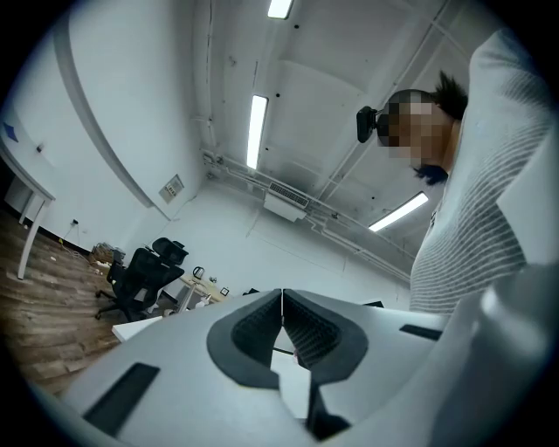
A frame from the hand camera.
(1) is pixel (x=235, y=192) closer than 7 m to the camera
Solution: yes
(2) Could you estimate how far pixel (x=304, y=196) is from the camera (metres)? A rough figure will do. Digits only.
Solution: 2.7
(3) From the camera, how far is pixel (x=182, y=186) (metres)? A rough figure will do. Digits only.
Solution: 2.5
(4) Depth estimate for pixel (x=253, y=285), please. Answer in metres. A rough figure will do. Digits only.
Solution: 2.5
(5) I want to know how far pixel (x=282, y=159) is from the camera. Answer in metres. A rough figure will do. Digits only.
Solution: 2.6
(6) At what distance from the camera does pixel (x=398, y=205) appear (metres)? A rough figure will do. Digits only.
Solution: 2.4
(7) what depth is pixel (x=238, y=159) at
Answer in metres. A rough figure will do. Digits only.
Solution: 2.8
